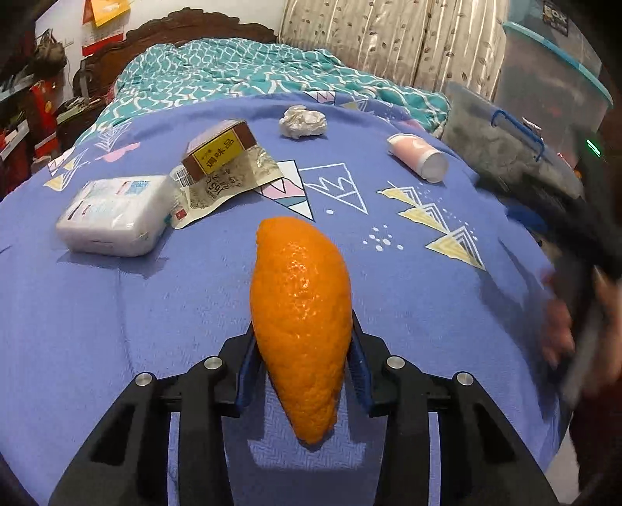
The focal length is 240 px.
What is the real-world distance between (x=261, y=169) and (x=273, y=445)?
0.222 metres

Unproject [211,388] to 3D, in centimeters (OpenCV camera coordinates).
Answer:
(-3.0, 4.1, 6.5)

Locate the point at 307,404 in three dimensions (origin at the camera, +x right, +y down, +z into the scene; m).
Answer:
(0.001, 0.054, 0.078)

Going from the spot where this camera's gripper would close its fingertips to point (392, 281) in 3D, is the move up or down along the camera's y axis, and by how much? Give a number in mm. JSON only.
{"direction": "up", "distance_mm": 20}

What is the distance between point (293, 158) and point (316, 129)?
0.090 meters

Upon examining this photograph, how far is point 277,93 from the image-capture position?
435mm

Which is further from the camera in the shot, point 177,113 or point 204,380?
point 177,113

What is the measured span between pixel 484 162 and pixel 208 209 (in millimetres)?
637

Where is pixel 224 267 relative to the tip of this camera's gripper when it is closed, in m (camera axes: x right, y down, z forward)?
(-0.053, -0.031, 0.021)

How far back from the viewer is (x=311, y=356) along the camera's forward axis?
0.262 ft

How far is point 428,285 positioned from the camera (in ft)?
0.556

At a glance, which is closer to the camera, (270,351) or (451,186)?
(270,351)

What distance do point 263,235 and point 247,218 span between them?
0.082m

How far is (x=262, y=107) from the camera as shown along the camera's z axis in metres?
0.358

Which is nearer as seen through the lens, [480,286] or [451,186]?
[480,286]

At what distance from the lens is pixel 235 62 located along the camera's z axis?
3.785 feet

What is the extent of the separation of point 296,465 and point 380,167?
320 millimetres

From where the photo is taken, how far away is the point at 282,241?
3.99 inches

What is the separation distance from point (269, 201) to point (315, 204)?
0.041 meters

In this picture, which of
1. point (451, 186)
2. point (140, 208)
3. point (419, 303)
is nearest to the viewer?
point (140, 208)

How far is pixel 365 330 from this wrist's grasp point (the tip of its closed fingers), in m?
0.039

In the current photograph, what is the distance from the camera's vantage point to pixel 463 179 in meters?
0.333

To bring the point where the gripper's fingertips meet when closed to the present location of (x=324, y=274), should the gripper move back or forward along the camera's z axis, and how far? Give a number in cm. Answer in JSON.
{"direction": "back", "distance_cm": 3.6}

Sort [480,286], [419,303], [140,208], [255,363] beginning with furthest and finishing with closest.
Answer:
1. [480,286]
2. [419,303]
3. [140,208]
4. [255,363]

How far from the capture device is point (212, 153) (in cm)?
16.0

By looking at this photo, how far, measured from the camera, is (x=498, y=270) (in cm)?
19.9

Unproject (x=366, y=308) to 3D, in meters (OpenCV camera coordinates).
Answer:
(0.039, 0.031, 0.149)
